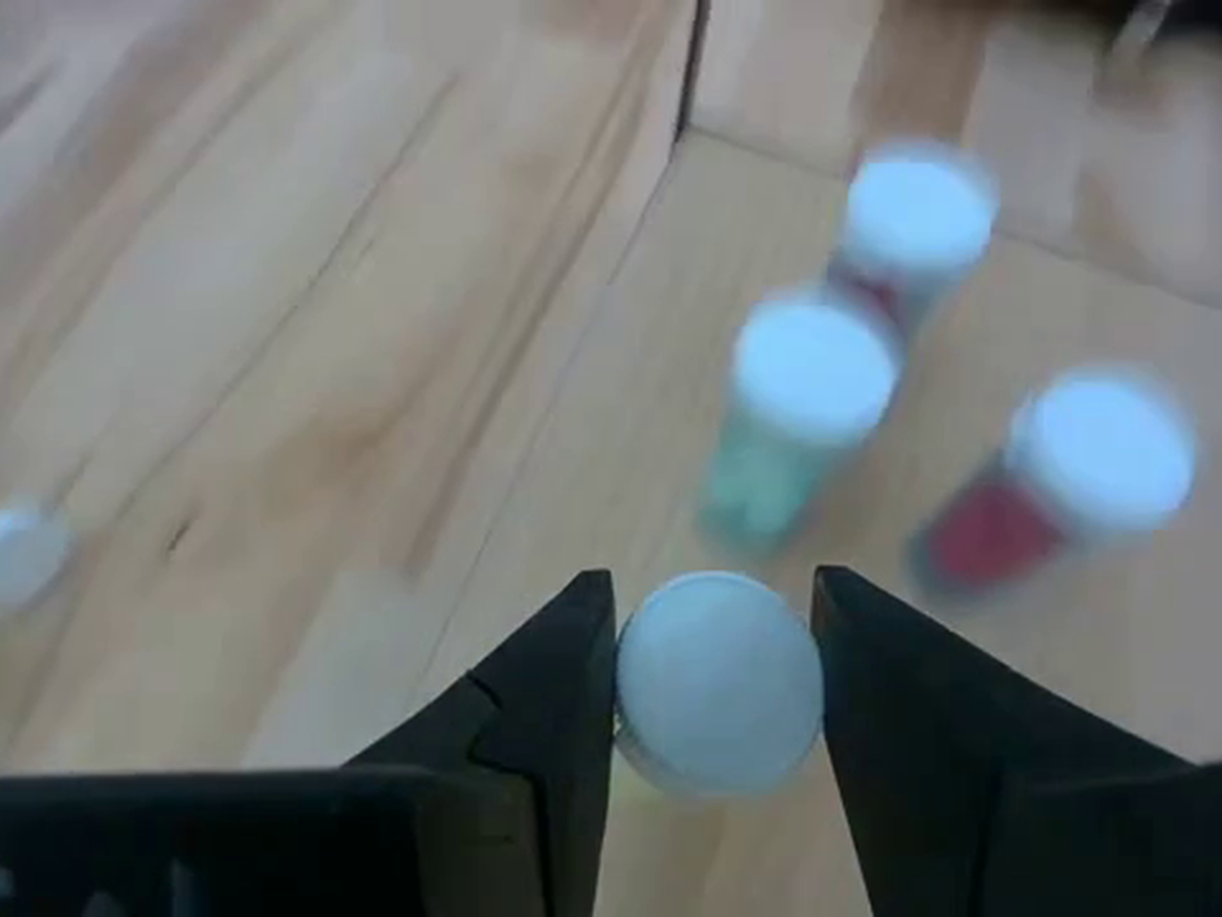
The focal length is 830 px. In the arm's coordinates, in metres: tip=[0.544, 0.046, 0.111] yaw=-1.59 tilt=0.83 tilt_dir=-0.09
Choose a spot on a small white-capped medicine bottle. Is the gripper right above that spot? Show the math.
Small white-capped medicine bottle: at (719, 681)
Where the gripper would land: (708, 610)
Gap right in the picture ≈ -0.002 m
Gap up in the picture ≈ -0.012 m
Picture right, in the arm's axes = (cos(yaw), sin(yaw)) = (cos(-1.59), sin(-1.59)) = (-0.019, -1.000)
Picture up, in the arm's axes = (-sin(yaw), cos(yaw)) = (1.000, -0.019)
Move = gap right × picture right + gap up × picture up = -0.002 × (-0.019, -1.000) + (-0.012) × (1.000, -0.019) = (-0.012, 0.002) m
Goal = tip + move = (0.544, 0.046) + (-0.012, 0.002) = (0.532, 0.048) m
Distance to move = √((-0.012)² + 0.002²) = 0.012 m
Lined up (within 0.02 m)? 0.012 < 0.02, so yes
